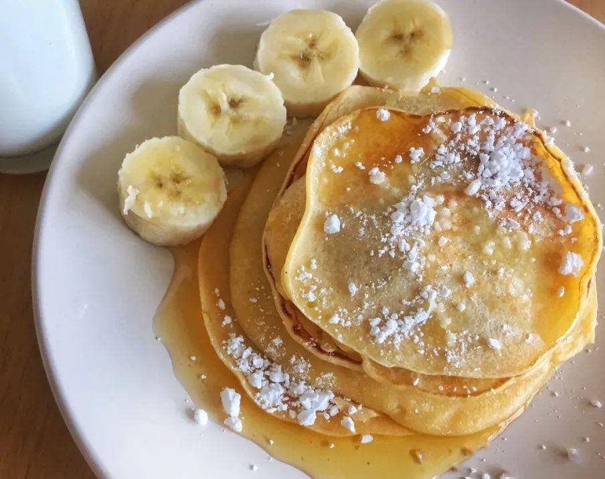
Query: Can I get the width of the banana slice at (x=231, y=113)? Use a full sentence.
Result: The width of the banana slice at (x=231, y=113) is 0.033 metres.
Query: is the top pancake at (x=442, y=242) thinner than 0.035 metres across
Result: No.
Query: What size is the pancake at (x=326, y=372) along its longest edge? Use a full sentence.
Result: In real life, the pancake at (x=326, y=372) is about 0.101 metres long.
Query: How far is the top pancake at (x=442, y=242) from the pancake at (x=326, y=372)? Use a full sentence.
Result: The straight-line distance between the top pancake at (x=442, y=242) and the pancake at (x=326, y=372) is 0.053 metres.
